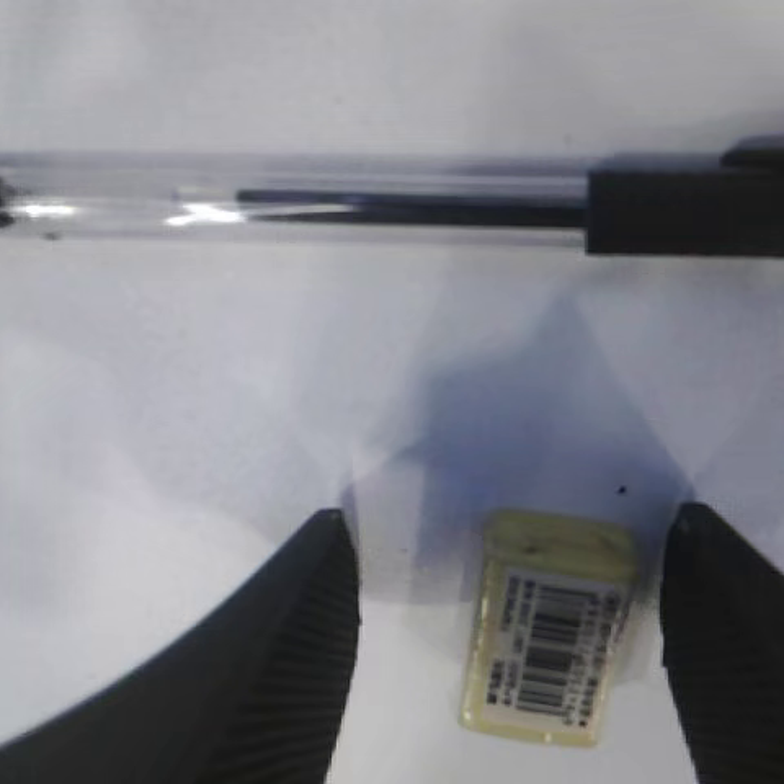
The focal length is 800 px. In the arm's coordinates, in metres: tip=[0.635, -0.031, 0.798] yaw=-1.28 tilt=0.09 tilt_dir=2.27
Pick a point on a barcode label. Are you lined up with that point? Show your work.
Barcode label: at (559, 621)
Where the gripper would land: (505, 528)
Offset right in the picture ≈ 0.008 m
Offset up in the picture ≈ -0.007 m
Picture right, in the arm's axes = (cos(yaw), sin(yaw)) = (cos(-1.28), sin(-1.28)) = (0.287, -0.958)
Picture up, in the arm's axes = (-sin(yaw), cos(yaw)) = (0.958, 0.287)
Move = offset right × picture right + offset up × picture up = 0.008 × (0.287, -0.958) + (-0.007) × (0.958, 0.287) = (-0.004, -0.010) m
Target = tip + move = (0.635, -0.031) + (-0.004, -0.010) = (0.631, -0.041) m
Length of the move = √((-0.004)² + (-0.010)²) = 0.011 m
Lined up (within 0.02 m)? 0.011 < 0.02, so yes
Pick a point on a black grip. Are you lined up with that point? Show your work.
Black grip: at (645, 213)
Where the gripper would land: (505, 528)
Offset right in the picture ≈ 0.017 m
Offset up in the picture ≈ 0.049 m
Picture right, in the arm's axes = (cos(yaw), sin(yaw)) = (cos(-1.28), sin(-1.28)) = (0.287, -0.958)
Picture up, in the arm's axes = (-sin(yaw), cos(yaw)) = (0.958, 0.287)
Move = offset right × picture right + offset up × picture up = 0.017 × (0.287, -0.958) + 0.049 × (0.958, 0.287) = (0.052, -0.002) m
Target = tip + move = (0.635, -0.031) + (0.052, -0.002) = (0.687, -0.033) m
Length of the move = √(0.052² + (-0.002)²) = 0.052 m
Lined up (within 0.02 m)? 0.052 ≥ 0.02, so no
